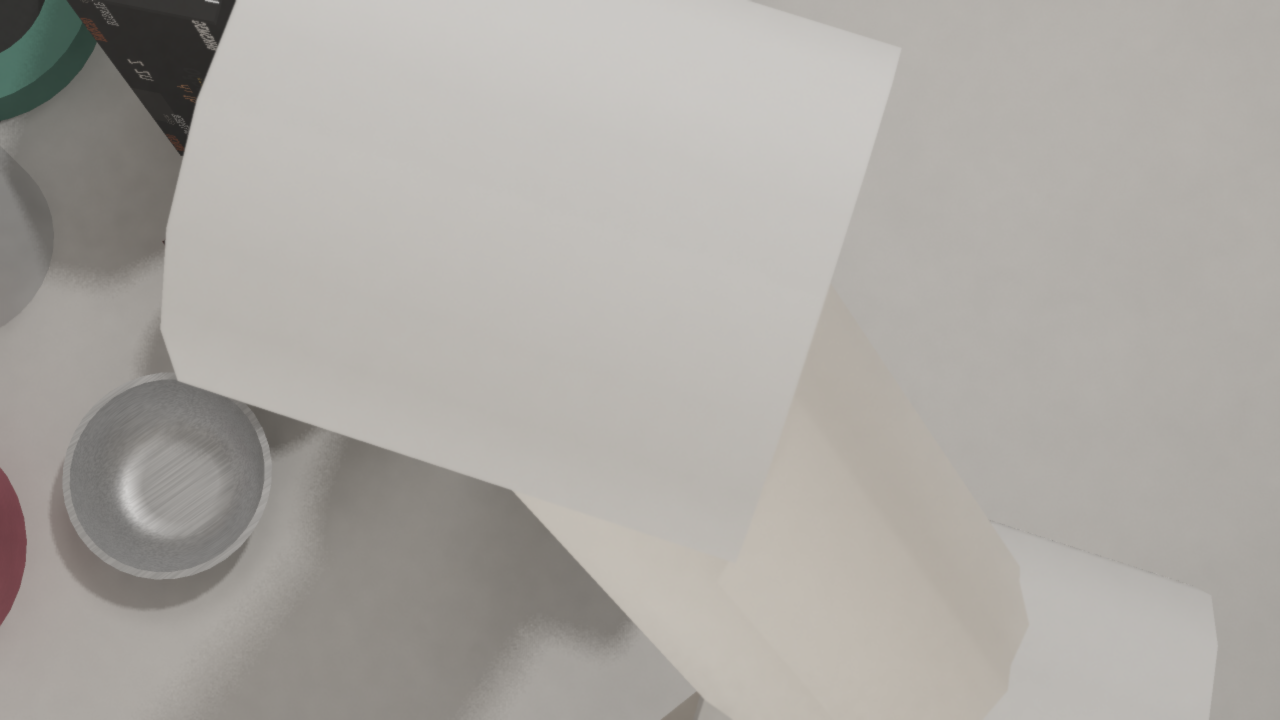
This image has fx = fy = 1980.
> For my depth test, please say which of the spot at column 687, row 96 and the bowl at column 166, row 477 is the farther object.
Of the spot at column 687, row 96 and the bowl at column 166, row 477, the camera is farther from the bowl at column 166, row 477.
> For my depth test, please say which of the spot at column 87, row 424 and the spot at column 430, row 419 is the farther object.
Of the spot at column 87, row 424 and the spot at column 430, row 419, the camera is farther from the spot at column 87, row 424.
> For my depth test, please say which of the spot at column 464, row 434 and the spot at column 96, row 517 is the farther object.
Of the spot at column 464, row 434 and the spot at column 96, row 517, the camera is farther from the spot at column 96, row 517.
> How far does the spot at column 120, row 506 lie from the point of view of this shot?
The distance from the camera to the spot at column 120, row 506 comes out to 840 mm.
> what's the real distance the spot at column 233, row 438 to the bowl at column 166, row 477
The distance of the spot at column 233, row 438 from the bowl at column 166, row 477 is about 33 mm.
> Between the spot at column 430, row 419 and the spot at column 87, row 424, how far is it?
Straight-line distance, the spot at column 87, row 424 to the spot at column 430, row 419: 492 mm.
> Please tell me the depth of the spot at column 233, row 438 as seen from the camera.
The spot at column 233, row 438 lies at roughly 844 mm from the camera.
